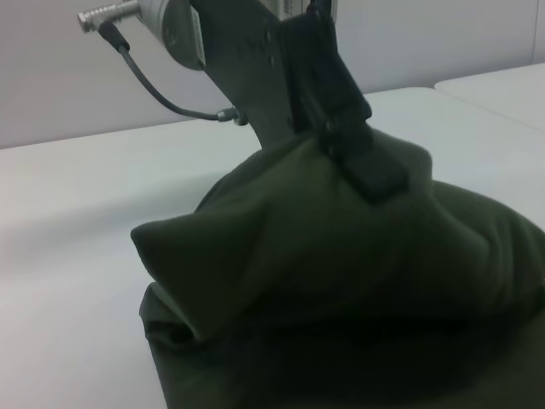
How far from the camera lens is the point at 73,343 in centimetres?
38.0

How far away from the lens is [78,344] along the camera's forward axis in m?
0.379

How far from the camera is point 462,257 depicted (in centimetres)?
30.1

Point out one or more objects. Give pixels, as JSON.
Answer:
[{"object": "shirt", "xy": [365, 271]}]

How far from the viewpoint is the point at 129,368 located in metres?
0.353

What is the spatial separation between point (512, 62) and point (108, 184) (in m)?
0.640

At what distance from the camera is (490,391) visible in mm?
294

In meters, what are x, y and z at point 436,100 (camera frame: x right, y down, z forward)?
(0.216, -0.137, 0.793)

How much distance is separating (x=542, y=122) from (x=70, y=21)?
1.830 feet

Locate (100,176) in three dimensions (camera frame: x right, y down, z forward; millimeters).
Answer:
(-182, -30, 647)

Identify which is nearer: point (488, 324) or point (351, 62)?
point (488, 324)

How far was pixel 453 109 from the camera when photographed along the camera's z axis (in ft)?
2.457

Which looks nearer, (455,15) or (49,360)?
(49,360)

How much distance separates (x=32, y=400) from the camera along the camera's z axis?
0.337 meters

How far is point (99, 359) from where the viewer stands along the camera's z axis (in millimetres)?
363

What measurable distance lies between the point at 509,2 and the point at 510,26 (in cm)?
3.5

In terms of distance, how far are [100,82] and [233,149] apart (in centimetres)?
20.7

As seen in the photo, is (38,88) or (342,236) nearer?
(342,236)
